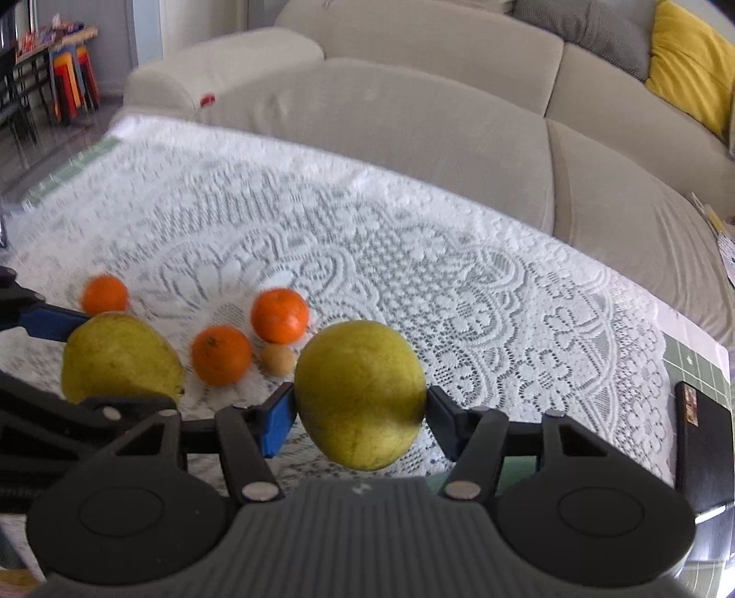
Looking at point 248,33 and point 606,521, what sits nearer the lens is point 606,521.
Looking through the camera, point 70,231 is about 31 cm away.
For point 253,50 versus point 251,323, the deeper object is point 253,50.
